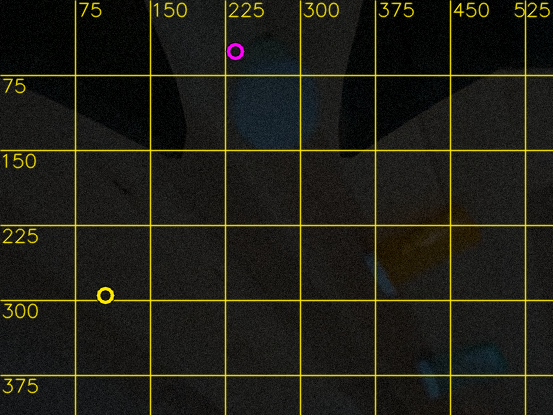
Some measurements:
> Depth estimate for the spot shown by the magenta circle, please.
16.2 cm.
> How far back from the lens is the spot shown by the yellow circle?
23.5 cm.
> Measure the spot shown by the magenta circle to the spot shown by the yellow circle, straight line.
16.7 cm.
